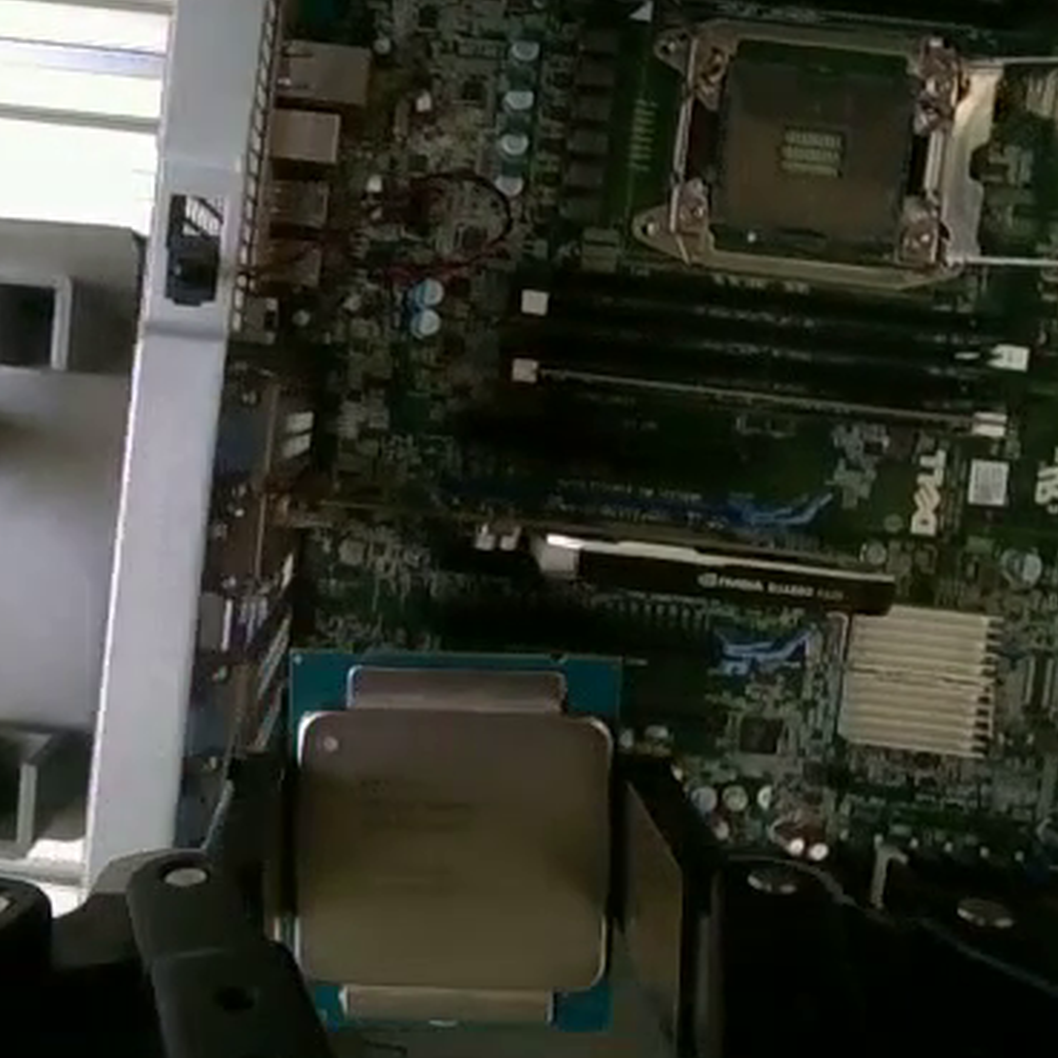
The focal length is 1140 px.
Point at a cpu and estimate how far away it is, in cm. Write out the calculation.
Location: (448, 850)
Edges: (445, 1022), (456, 658)
Span in pixels = sqrt((456 - 445)^2 + (1022 - 658)^2) = 364 px
True span: about 5.0 cm
Depth = focal length * true span / span in pixels = 1140 * 5.0 / 364 = 15.7 cm
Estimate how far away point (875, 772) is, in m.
0.356
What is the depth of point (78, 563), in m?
0.380
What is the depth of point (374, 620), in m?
0.359
